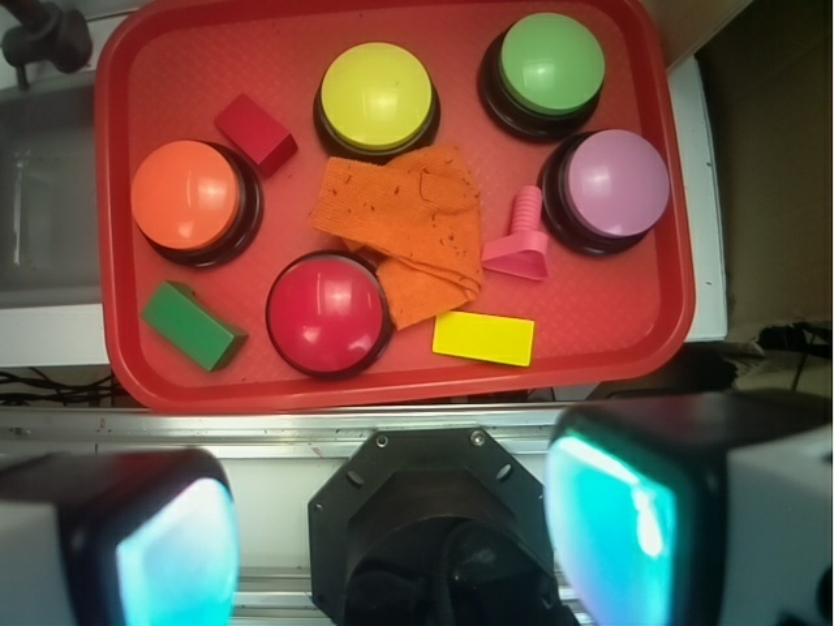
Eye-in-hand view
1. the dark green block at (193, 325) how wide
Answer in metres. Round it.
0.03 meters
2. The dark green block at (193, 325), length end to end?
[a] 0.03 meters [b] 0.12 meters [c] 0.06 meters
[c] 0.06 meters
